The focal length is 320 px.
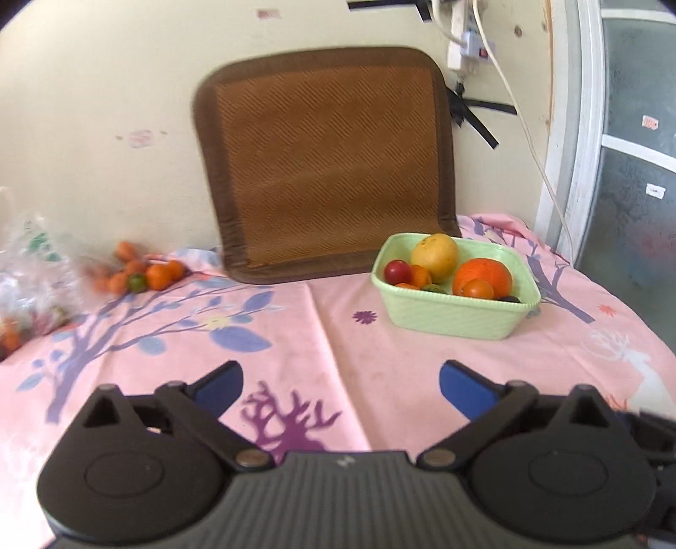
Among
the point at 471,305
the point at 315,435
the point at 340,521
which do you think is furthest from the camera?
the point at 471,305

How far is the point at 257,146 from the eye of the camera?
404mm

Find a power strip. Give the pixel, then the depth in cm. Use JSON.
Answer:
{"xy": [465, 55], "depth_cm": 34.7}

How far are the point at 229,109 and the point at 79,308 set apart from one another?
1.141ft

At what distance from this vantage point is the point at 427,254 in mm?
369

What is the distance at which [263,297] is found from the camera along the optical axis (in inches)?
14.85

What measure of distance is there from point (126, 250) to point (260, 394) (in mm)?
352

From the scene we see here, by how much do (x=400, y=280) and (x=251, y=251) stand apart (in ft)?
0.83

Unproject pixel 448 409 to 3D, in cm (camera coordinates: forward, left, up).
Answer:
(22.5, -8.0, -9.2)

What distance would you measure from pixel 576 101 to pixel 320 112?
52.3cm

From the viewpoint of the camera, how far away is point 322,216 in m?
0.48

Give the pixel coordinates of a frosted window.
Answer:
(634, 169)

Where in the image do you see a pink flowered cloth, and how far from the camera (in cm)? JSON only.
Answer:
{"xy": [380, 359], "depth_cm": 27.9}

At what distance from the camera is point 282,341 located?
11.84 inches

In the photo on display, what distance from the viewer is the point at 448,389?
129mm

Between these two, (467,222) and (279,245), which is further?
(467,222)

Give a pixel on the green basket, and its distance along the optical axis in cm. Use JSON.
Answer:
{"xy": [454, 319], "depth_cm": 28.7}

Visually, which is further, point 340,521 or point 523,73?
point 523,73

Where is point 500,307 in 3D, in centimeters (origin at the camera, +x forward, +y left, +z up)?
(25.8, -13.9, -1.5)

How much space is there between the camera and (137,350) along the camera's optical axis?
273 mm

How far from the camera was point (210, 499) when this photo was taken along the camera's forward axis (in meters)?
0.04

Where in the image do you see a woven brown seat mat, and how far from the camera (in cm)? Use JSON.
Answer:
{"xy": [325, 169], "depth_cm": 44.0}
